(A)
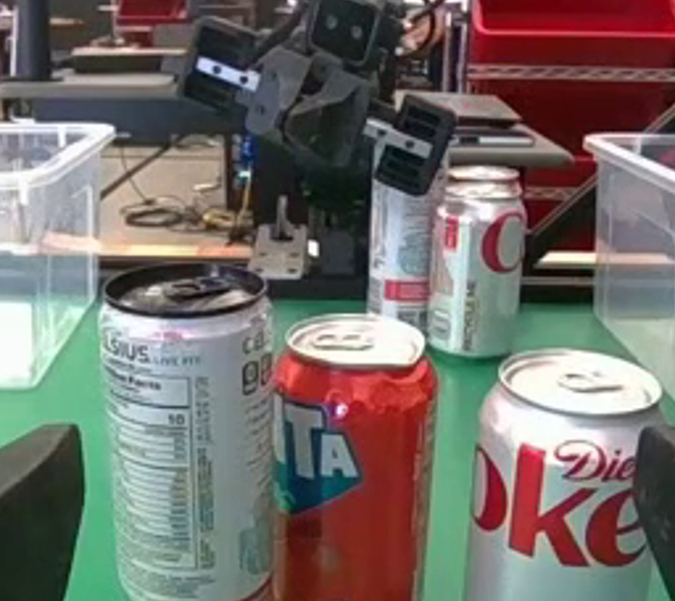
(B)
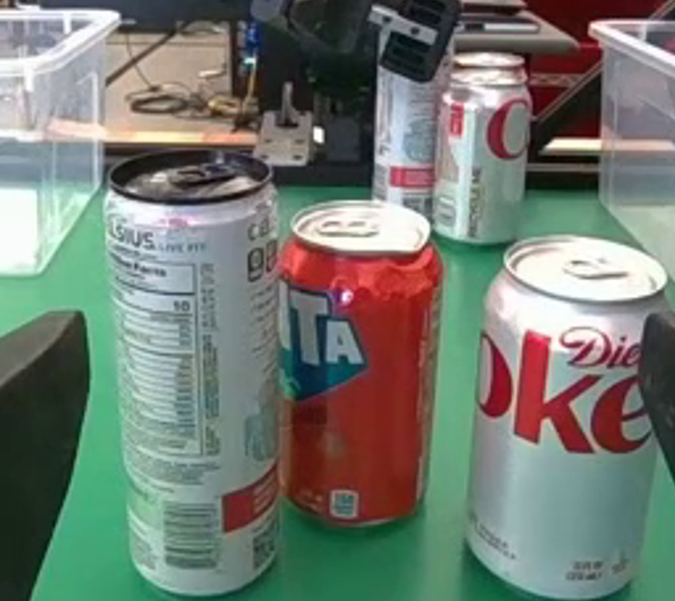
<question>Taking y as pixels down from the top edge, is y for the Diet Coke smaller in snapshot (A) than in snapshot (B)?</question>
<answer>no</answer>
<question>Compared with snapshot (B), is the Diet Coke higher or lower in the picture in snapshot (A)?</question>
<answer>lower</answer>
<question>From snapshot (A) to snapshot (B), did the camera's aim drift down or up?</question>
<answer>down</answer>
